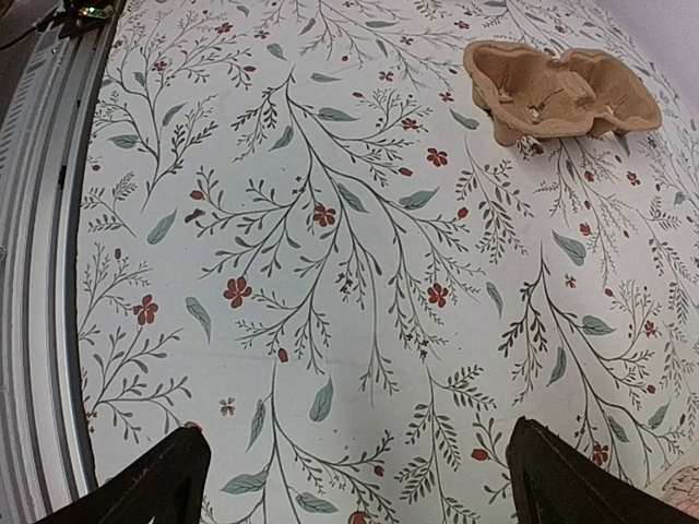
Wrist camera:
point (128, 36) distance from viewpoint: 31.3 centimeters
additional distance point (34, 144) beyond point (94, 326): 5.1 centimeters
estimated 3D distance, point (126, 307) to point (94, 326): 2.8 centimeters
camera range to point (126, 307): 21.1 centimeters
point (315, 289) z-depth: 22.3 centimeters
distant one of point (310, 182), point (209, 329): point (310, 182)
